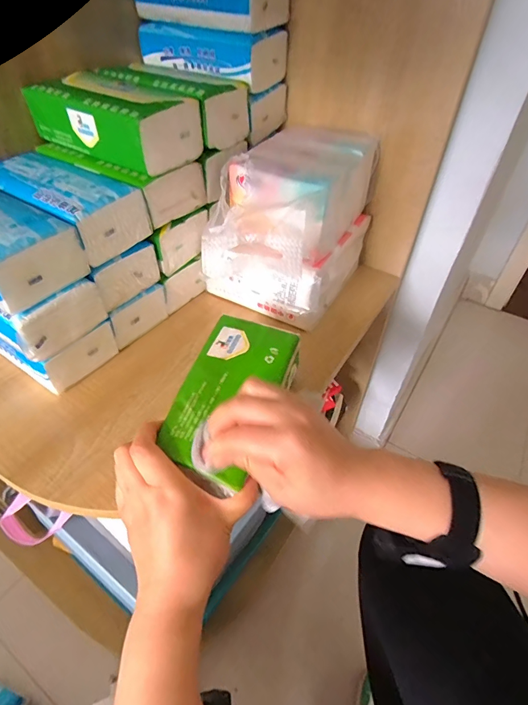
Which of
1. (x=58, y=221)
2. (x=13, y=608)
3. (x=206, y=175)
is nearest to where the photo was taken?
(x=58, y=221)

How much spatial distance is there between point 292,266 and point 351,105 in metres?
0.253

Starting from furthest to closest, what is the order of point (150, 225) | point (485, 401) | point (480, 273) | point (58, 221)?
1. point (485, 401)
2. point (480, 273)
3. point (150, 225)
4. point (58, 221)

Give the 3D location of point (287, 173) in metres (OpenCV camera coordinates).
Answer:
(0.026, -0.198, 0.435)

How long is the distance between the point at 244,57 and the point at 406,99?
200 mm

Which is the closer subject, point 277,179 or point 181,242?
point 277,179

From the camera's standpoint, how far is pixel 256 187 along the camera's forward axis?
0.434 meters

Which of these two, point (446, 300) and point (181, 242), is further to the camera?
point (446, 300)

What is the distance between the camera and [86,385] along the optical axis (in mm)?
431

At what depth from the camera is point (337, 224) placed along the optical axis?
471mm

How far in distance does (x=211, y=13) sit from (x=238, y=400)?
0.456 metres

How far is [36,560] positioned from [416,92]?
890mm

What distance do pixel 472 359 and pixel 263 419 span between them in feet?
4.466

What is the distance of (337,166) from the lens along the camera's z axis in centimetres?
44.3

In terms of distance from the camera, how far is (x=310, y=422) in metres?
0.284

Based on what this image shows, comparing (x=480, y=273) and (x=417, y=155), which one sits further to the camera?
(x=480, y=273)

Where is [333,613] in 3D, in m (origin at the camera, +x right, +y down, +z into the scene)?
(0.148, 0.560, 0.841)

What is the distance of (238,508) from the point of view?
0.315m

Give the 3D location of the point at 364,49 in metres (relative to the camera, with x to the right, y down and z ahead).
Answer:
(0.119, -0.360, 0.466)

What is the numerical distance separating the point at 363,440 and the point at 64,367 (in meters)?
0.675

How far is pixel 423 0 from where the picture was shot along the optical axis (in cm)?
41.5

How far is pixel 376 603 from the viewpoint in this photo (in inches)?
18.08

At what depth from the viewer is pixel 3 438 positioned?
380 millimetres
